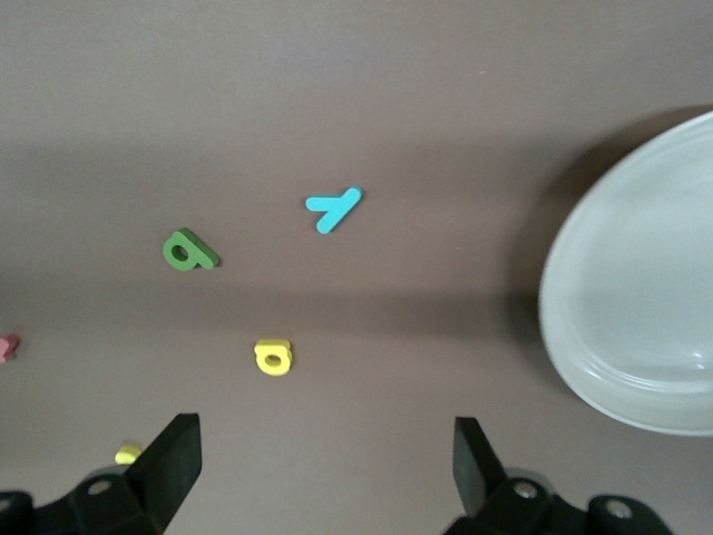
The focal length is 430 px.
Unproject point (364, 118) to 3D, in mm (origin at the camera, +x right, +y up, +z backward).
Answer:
(3, 84, -241)

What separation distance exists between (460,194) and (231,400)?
22.9 centimetres

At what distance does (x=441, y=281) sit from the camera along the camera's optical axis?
274 millimetres

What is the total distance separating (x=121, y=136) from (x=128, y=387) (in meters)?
0.194

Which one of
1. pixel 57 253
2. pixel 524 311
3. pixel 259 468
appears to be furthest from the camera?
pixel 259 468

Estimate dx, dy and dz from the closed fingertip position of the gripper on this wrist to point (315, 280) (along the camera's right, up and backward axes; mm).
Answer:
(-18, 53, -120)

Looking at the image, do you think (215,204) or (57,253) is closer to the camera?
(215,204)

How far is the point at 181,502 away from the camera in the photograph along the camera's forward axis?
13.3cm

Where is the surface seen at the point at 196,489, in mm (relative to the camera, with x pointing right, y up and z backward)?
(-143, -193, -375)

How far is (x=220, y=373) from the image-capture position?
0.323 m

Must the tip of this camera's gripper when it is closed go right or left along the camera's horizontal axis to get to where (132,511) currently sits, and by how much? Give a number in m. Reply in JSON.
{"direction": "left", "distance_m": 0.042}

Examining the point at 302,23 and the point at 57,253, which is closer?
the point at 302,23

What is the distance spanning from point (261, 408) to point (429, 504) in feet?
0.521

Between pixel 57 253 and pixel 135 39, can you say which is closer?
pixel 135 39

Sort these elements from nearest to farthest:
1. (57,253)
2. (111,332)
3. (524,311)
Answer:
(524,311) → (57,253) → (111,332)

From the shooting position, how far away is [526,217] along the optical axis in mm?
252

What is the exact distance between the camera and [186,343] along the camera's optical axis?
12.41 inches

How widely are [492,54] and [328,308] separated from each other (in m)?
0.178

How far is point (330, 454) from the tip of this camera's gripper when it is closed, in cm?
19.8

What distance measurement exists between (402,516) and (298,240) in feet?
0.830

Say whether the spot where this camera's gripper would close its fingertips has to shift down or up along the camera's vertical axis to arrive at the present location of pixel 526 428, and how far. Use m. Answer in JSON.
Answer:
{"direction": "down", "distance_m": 0.056}

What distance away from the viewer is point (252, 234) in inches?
10.87

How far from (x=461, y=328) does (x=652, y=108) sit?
0.531ft

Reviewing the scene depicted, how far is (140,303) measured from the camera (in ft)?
1.004

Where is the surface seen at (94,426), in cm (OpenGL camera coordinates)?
(-22.3, -13.2, -35.9)

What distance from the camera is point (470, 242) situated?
262mm

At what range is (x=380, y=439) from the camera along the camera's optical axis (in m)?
0.330
